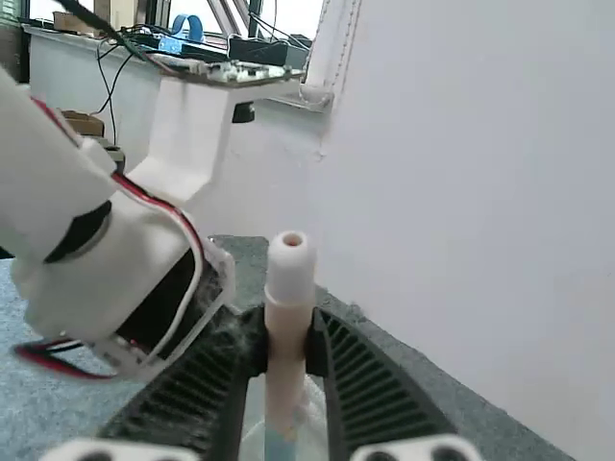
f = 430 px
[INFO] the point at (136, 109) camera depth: 1087 mm
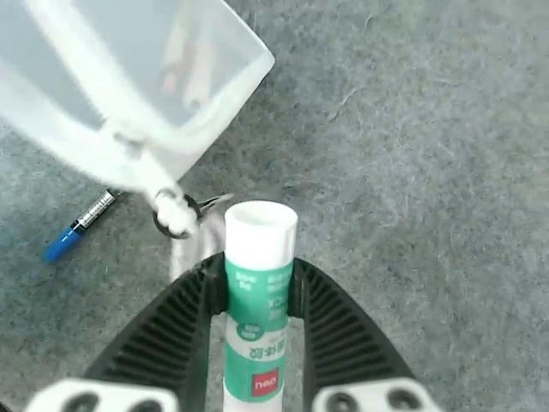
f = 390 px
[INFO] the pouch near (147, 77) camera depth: 242 mm
